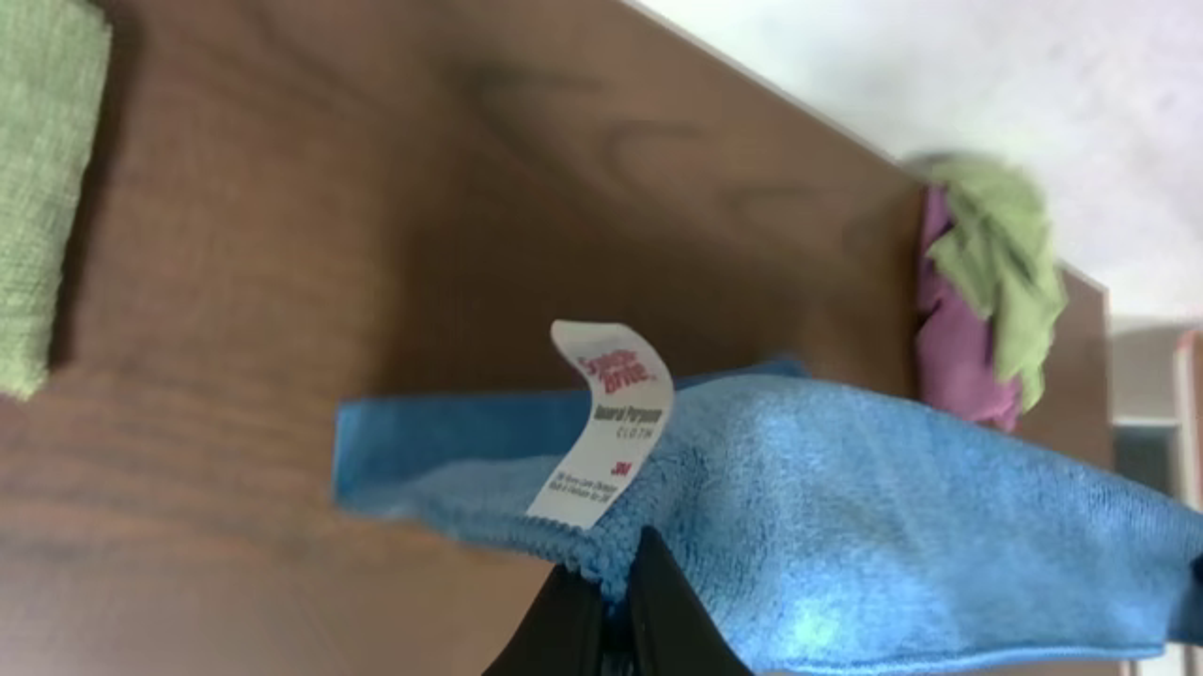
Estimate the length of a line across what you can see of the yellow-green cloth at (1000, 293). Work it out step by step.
Real size: about 24.1 cm
Edge pixels: (969, 158), (1028, 408)
Size in pixels = sqrt((1028 - 969)^2 + (408 - 158)^2) = 257 px
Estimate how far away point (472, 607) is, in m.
0.30
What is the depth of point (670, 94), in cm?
40.8
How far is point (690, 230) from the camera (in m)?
0.41
